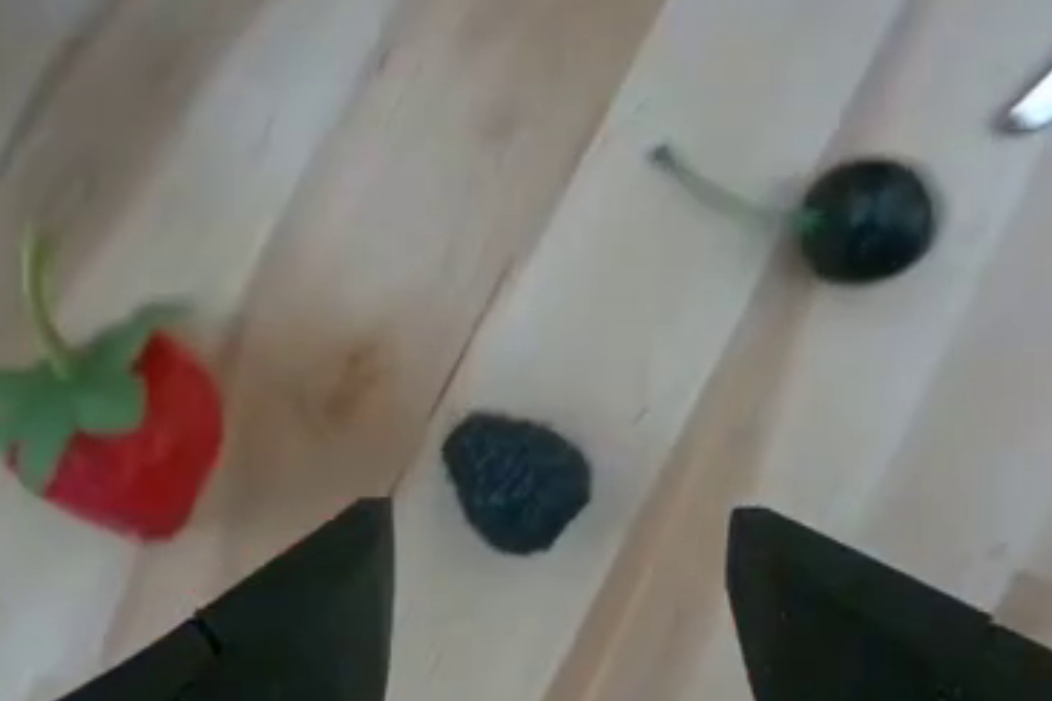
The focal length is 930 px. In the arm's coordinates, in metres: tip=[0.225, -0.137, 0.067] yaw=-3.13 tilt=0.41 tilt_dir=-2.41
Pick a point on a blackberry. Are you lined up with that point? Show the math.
Blackberry: pixel (515, 478)
Where the gripper would land: (424, 456)
Error right in the image: about 0.014 m
Error up in the image: about -0.003 m
Image right, in the arm's axes = (cos(yaw), sin(yaw)) = (cos(-3.13), sin(-3.13)) = (-1.000, -0.012)
Image up, in the arm's axes = (-sin(yaw), cos(yaw)) = (0.012, -1.000)
Move = error right * image right + error up * image up = 0.014 * (-1.000, -0.012) + (-0.003) * (0.012, -1.000) = (-0.014, 0.003) m
Target = tip + move = (0.225, -0.137) + (-0.014, 0.003) = (0.211, -0.134) m
Length of the move = sqrt((-0.014)^2 + 0.003^2) = 0.014 m
Lined up (within 0.02 m)? 0.014 < 0.02, so yes
